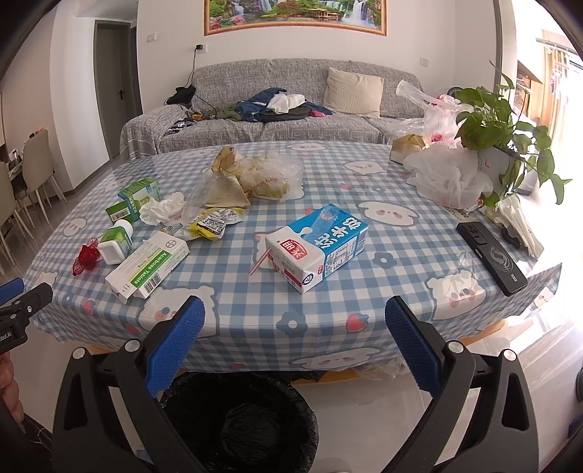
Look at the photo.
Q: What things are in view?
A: Table, boxes, a small bottle, plastic bags, sofa, cushion, clothes, plant, trash bin, framed picture, chairs
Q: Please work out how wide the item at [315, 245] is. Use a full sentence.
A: Edge to edge, the item at [315, 245] spans 7.4cm.
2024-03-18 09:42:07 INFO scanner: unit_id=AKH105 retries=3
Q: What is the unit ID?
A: The unit ID is AKH105.
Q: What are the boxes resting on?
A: They are on a table covered with a checked tablecloth.
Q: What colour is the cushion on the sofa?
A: The cushion is beige.
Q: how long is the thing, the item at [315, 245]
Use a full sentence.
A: Lengthwise, the item at [315, 245] comes in at around 11.3cm.
